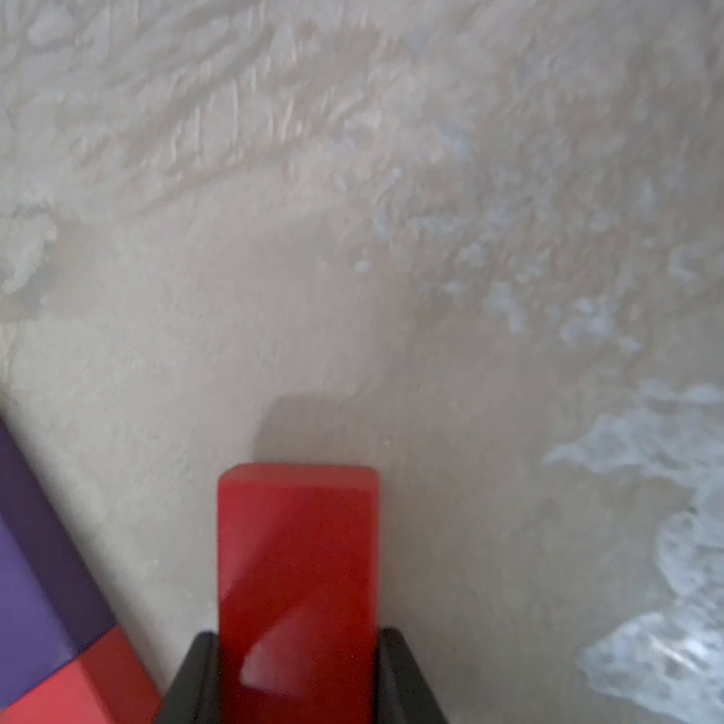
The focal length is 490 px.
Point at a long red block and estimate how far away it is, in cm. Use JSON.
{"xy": [299, 515], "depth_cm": 8.7}
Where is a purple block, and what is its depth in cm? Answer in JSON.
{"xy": [25, 612], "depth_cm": 10.7}
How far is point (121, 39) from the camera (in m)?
0.110
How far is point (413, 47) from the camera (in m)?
0.094
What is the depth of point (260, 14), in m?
0.102
